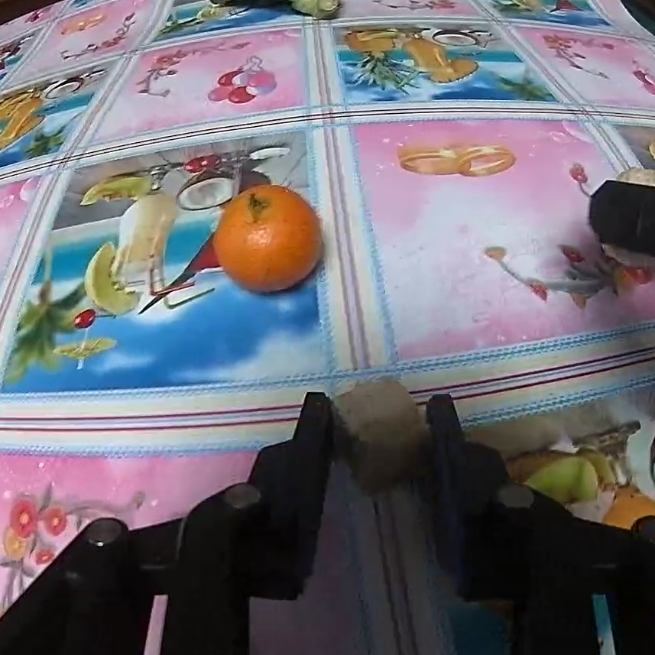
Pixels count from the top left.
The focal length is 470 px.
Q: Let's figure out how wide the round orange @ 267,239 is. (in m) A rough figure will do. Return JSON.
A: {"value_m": 0.03}
